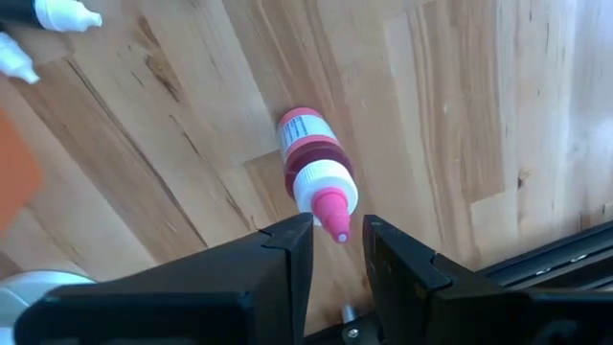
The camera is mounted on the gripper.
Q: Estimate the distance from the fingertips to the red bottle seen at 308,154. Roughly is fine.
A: About 5 cm from the red bottle seen at 308,154.
